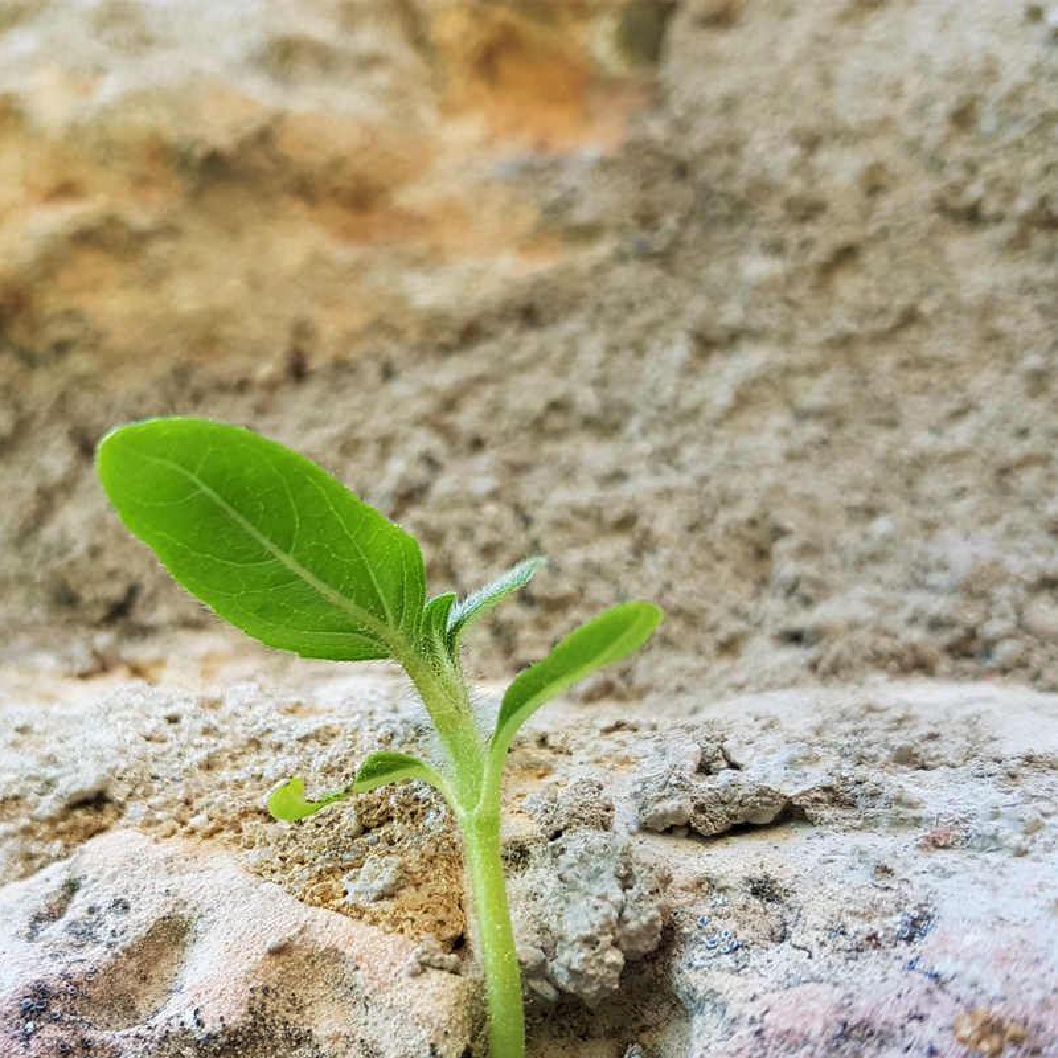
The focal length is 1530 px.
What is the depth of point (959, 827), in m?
0.117
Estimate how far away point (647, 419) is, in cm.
16.5
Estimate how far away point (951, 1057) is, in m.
0.097
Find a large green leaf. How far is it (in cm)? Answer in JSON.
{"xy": [265, 540], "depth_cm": 10.6}
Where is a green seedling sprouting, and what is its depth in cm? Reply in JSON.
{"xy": [360, 611], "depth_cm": 11.1}
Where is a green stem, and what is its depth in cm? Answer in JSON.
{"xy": [484, 895], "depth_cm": 11.1}
